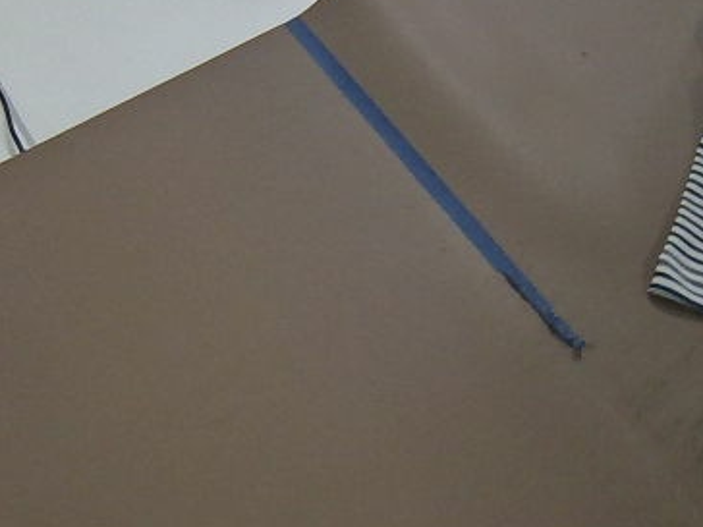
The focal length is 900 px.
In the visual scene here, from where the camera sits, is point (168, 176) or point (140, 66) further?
point (140, 66)

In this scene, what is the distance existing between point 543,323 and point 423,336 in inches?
2.27

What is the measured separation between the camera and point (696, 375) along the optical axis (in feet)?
1.347

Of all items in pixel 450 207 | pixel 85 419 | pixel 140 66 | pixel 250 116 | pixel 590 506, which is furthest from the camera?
pixel 140 66

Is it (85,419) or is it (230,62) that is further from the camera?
(230,62)

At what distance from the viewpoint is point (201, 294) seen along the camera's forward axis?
0.438 metres

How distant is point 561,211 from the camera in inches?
18.03

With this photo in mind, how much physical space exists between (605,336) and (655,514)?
86 millimetres

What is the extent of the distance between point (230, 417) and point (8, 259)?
14.3cm

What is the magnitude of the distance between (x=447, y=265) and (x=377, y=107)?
105mm

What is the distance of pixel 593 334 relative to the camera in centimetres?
42.3

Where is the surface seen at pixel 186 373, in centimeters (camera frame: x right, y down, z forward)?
(-7.7, 5.1, 41.7)

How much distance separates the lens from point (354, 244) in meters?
0.451

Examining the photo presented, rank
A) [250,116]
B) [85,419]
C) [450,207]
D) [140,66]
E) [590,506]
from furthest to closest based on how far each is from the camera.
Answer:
1. [140,66]
2. [250,116]
3. [450,207]
4. [85,419]
5. [590,506]

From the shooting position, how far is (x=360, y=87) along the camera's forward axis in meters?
0.500

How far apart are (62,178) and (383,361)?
196 mm

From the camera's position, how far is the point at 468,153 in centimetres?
47.7

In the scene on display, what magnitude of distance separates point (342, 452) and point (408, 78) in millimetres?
218

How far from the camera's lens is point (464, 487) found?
0.387m

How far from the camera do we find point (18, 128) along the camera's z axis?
624mm

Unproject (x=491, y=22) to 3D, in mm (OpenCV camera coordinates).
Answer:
(80, -138, 524)

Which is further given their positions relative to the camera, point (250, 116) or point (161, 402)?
point (250, 116)

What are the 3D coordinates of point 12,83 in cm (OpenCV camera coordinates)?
(-23.7, -12.5, 64.4)
